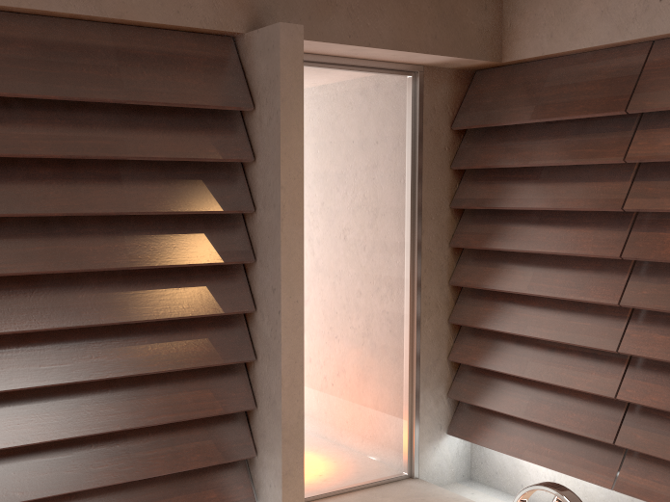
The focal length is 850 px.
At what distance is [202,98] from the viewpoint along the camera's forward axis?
3.07 metres

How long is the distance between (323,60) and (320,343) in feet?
4.11

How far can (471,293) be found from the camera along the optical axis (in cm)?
423

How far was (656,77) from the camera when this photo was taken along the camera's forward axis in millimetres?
3359

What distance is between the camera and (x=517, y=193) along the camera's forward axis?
3.91m

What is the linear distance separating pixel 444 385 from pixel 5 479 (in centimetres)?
223

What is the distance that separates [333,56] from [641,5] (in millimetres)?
1258

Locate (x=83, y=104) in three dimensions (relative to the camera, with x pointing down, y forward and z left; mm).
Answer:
(-501, 2912, 862)

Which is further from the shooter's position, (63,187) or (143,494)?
(143,494)

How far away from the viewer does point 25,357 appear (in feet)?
9.15

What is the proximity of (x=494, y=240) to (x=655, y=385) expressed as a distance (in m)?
1.00

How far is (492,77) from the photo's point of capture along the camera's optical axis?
415 cm

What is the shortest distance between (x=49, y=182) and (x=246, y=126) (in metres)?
0.79

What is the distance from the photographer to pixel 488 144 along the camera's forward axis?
4.07 meters

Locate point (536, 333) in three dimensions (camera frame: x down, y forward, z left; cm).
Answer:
(37, 380, -89)

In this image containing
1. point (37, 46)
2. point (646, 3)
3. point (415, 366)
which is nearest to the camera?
point (37, 46)

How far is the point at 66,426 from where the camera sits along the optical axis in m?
2.85

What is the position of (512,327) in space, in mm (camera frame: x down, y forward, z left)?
(348, 3926, -807)

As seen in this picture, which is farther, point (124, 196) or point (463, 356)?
point (463, 356)

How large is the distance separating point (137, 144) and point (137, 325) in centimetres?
65

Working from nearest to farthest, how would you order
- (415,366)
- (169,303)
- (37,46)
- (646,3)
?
(37,46) < (169,303) < (646,3) < (415,366)

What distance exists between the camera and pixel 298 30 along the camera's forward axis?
3076 millimetres

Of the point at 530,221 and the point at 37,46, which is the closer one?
the point at 37,46
